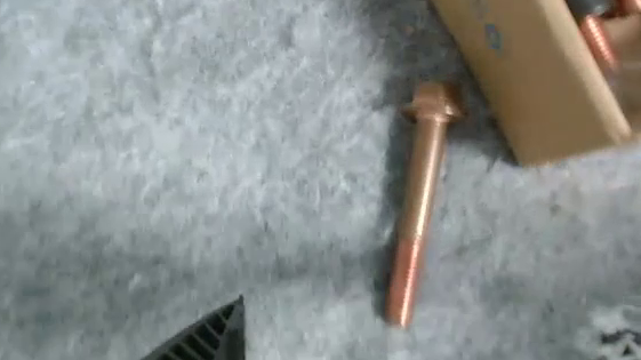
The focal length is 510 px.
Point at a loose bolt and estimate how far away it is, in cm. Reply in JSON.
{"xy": [418, 202], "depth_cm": 16.0}
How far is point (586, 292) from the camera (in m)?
0.164
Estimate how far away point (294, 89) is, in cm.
17.3
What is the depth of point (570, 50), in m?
0.116
